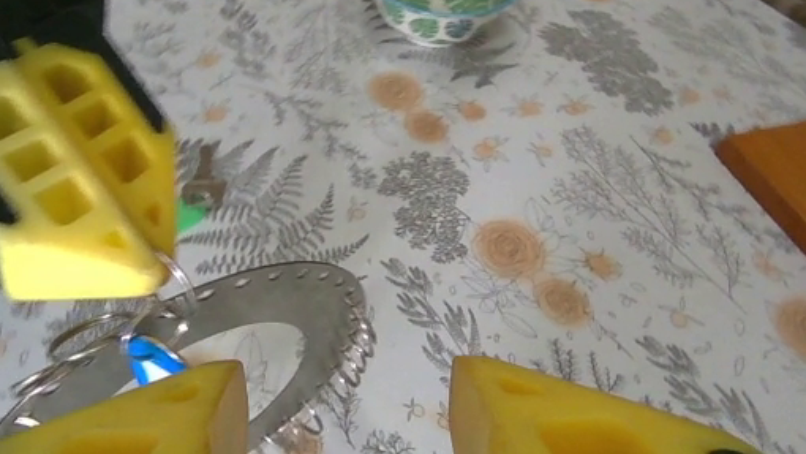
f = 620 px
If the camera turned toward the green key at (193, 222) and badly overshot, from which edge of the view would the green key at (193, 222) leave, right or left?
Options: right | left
right

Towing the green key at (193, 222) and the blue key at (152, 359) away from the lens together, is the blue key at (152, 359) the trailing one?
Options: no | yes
yes

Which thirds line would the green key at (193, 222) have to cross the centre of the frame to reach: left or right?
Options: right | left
right

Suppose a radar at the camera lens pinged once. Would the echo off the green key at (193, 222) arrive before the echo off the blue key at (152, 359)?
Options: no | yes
no

